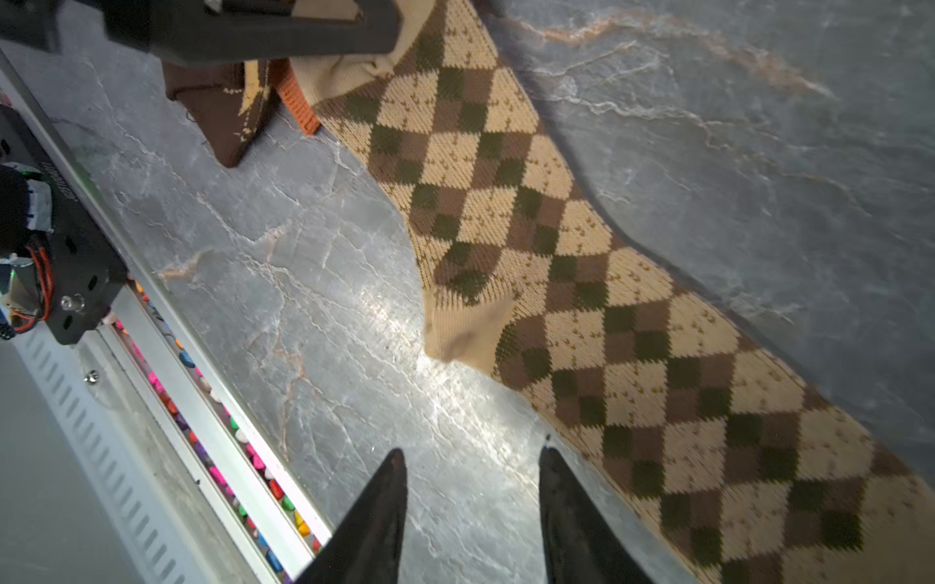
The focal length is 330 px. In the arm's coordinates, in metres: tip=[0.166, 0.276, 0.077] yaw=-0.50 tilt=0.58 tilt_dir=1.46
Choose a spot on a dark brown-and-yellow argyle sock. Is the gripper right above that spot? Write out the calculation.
Dark brown-and-yellow argyle sock: pixel (748, 471)
Going straight down, the gripper lands at: (503, 406)
Error right in the picture ≈ 0.096 m
Error up in the picture ≈ -0.014 m
Picture right, in the arm's axes = (cos(yaw), sin(yaw)) = (cos(-0.50), sin(-0.50)) = (0.878, -0.479)
Picture up, in the arm's axes = (-sin(yaw), cos(yaw)) = (0.479, 0.878)
Move = error right × picture right + error up × picture up = 0.096 × (0.878, -0.479) + (-0.014) × (0.479, 0.878) = (0.078, -0.058) m
New position = tip + move = (0.166, 0.276) + (0.078, -0.058) = (0.244, 0.218) m
Distance to move = √(0.078² + (-0.058)²) = 0.097 m
Lined up (within 0.02 m)? 0.097 ≥ 0.02, so no
